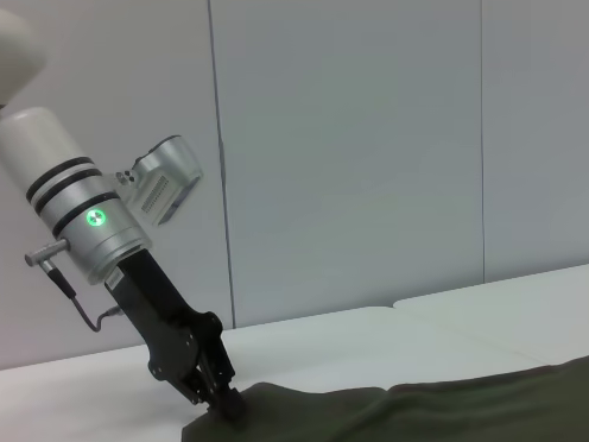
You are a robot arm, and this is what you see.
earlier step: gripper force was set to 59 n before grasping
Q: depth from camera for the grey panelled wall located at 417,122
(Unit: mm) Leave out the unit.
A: 978
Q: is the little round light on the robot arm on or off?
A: on, glowing green
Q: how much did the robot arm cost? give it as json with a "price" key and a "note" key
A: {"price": null, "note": "can't tell the price from a photo"}
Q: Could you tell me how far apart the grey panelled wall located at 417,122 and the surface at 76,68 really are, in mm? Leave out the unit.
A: 442
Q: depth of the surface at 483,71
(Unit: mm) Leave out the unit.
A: 1012
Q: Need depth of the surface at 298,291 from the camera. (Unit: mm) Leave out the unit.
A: 937
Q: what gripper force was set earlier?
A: 59 n
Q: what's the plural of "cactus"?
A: cacti or cactuses
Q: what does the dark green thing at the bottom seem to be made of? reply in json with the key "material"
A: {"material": "fabric"}
